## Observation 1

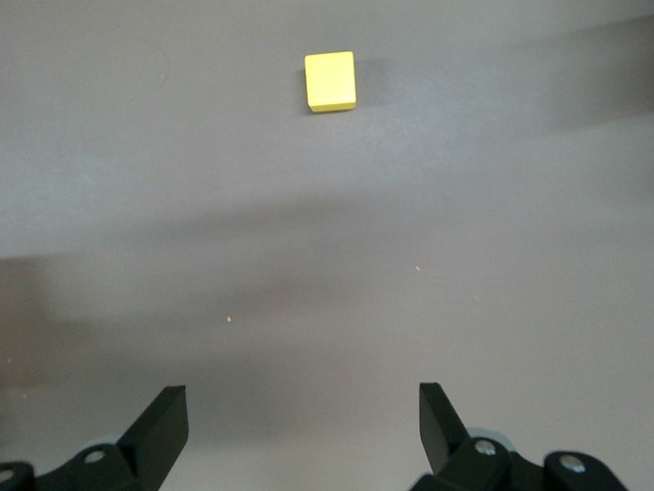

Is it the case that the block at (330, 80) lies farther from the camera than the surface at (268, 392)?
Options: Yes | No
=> No
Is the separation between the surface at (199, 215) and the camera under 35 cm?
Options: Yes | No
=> No
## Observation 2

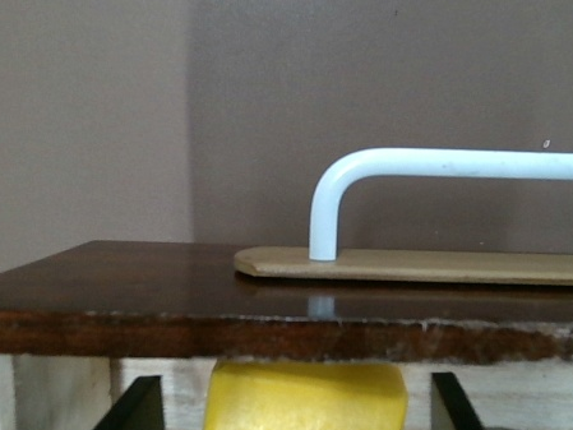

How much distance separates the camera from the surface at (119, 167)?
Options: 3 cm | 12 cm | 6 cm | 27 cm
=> 27 cm
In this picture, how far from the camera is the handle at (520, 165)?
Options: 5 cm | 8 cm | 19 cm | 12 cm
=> 12 cm
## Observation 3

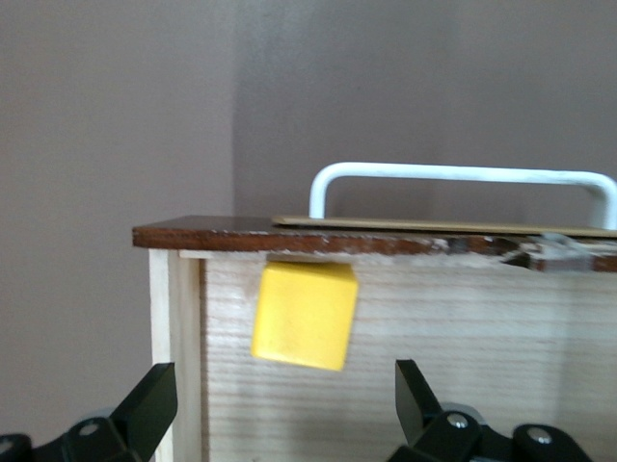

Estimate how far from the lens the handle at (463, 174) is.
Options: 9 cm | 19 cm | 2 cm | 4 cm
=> 19 cm
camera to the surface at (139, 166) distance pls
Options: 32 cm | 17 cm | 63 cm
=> 32 cm
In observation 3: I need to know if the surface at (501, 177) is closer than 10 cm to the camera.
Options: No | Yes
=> No
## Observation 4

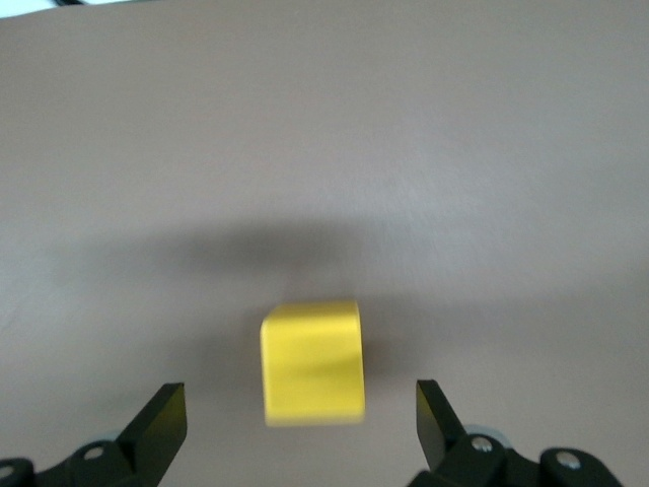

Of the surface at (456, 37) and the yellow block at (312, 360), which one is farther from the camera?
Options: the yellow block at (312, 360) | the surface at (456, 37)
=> the surface at (456, 37)
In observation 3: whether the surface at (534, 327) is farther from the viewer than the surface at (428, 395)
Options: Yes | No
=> Yes
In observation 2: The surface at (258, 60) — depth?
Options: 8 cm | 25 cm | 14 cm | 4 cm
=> 25 cm
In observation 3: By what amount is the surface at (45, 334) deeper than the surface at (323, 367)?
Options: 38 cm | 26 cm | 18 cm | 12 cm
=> 18 cm
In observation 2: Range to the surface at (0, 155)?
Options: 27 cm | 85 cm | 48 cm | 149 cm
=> 27 cm
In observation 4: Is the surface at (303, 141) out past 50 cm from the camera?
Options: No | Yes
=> No
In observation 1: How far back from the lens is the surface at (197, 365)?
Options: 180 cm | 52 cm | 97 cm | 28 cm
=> 52 cm
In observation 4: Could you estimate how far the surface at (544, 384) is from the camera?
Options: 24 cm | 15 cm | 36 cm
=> 24 cm
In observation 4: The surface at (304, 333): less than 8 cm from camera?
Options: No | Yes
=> No
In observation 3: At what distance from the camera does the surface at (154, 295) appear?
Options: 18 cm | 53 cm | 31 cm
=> 18 cm
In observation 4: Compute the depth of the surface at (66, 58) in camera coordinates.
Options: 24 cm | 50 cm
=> 24 cm
